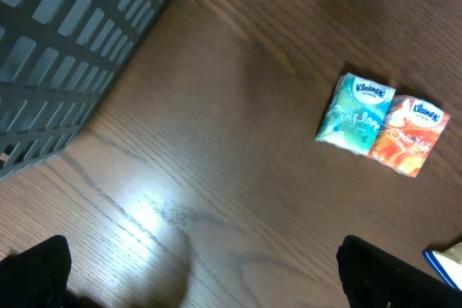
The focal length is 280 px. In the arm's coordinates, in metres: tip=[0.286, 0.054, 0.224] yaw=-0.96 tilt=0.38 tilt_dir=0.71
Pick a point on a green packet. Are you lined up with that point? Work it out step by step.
Green packet: at (362, 99)
Spot straight below the gripper: (208, 167)
Error right in the image ~ 0.157 m
Error up in the image ~ 0.076 m
Image right, in the arm's axes = (cos(yaw), sin(yaw)) = (cos(-0.96), sin(-0.96)) = (0.574, -0.819)
Image up, in the arm's axes = (-sin(yaw), cos(yaw)) = (0.819, 0.574)
Move = error right * image right + error up * image up = 0.157 * (0.574, -0.819) + 0.076 * (0.819, 0.574) = (0.152, -0.085) m
Goal = tip + move = (0.286, 0.054) + (0.152, -0.085) = (0.438, -0.031) m
Distance to move = sqrt(0.152**2 + (-0.085)**2) = 0.174 m
Lined up (within 0.02 m)? 0.174 >= 0.02, so no
